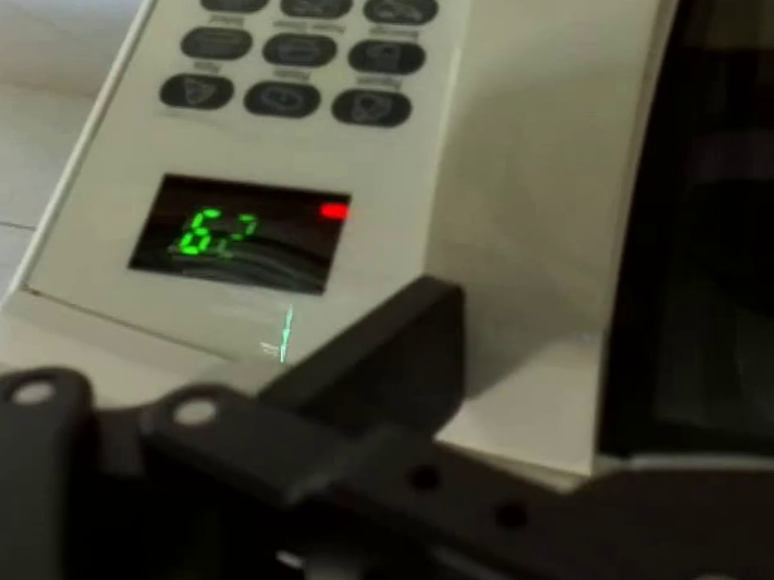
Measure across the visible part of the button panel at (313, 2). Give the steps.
Actual size ~ 1.5 cm
Endpoints: (281, 2), (353, 2)
Size in pixels = 353 - 281 = 72 px
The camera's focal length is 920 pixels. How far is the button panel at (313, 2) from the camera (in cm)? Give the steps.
Distance from the camera = focal length * actual size / size in pixels = 920 * 1.5 / 72 = 19.2 cm
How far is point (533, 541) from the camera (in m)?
0.079
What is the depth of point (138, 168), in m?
0.177
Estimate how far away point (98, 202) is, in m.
0.175
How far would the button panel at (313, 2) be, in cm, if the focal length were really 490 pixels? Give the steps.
Distance from the camera = focal length * actual size / size in pixels = 490 * 1.5 / 72 = 10.2 cm
